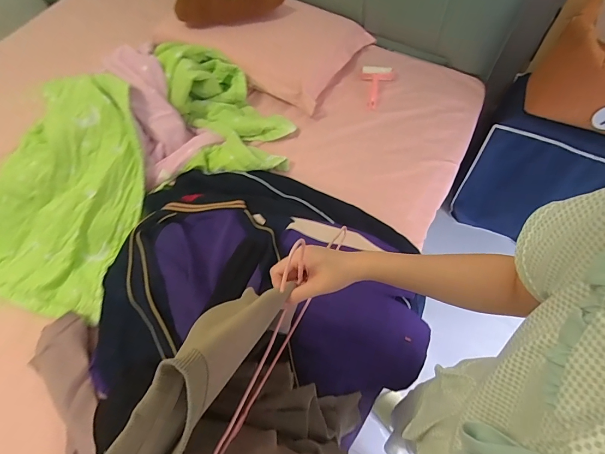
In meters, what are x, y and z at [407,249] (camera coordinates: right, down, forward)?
(0.273, 0.057, 0.870)

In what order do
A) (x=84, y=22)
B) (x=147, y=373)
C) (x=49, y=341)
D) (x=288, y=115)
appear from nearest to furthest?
1. (x=147, y=373)
2. (x=49, y=341)
3. (x=288, y=115)
4. (x=84, y=22)

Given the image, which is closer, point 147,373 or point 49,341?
point 147,373

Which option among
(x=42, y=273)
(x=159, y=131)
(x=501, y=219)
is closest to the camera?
(x=42, y=273)

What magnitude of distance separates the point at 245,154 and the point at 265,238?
10.20 inches

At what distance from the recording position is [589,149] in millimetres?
948

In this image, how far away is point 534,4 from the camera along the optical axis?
94.5 cm

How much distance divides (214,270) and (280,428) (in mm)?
364

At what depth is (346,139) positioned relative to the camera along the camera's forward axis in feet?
3.50

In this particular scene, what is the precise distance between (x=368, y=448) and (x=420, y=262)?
101.2 centimetres

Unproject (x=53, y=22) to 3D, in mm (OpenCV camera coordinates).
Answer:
(-1087, -899, 1547)

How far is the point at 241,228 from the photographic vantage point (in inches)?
32.70

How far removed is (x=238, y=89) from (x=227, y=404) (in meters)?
0.89

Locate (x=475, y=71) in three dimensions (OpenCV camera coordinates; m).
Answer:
(0.636, -0.572, 1.198)

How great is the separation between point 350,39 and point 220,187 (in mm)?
757

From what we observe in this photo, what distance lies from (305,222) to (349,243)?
0.12 m

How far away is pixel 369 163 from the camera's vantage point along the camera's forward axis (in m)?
1.00

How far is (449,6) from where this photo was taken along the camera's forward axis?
1.04 metres

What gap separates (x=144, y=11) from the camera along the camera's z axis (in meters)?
1.40

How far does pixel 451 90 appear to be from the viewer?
111.3 cm

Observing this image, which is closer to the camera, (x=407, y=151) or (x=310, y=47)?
(x=407, y=151)

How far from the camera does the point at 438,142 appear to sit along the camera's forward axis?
103.1cm

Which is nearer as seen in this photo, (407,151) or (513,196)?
(407,151)
